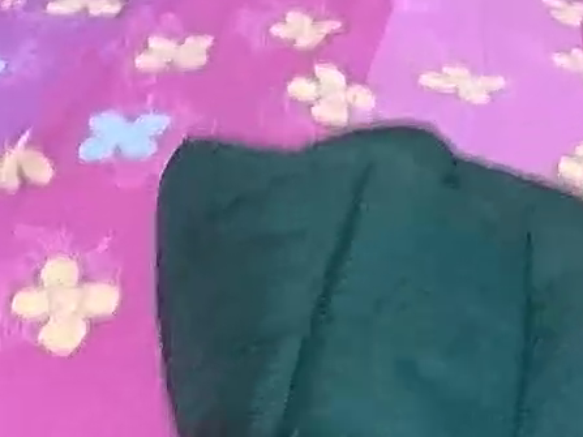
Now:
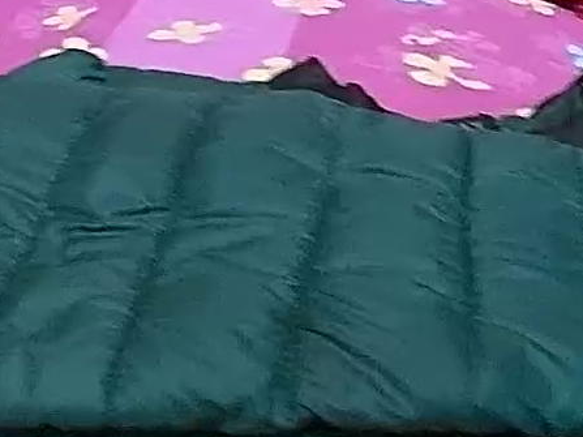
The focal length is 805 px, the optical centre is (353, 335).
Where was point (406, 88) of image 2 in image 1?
out of view
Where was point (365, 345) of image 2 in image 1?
out of view
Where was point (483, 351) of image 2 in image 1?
out of view
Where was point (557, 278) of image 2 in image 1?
out of view
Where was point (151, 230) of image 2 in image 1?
out of view
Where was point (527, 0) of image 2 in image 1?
out of view
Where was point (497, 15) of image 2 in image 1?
out of view
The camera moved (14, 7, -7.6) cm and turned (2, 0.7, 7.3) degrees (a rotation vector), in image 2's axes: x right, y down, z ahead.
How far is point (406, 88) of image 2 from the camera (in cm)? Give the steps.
Same point in image 1: out of view, so can't triangulate
Depth ~ 42.9 cm
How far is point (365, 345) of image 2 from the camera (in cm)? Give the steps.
Same point in image 1: out of view, so can't triangulate
Depth ~ 22.4 cm
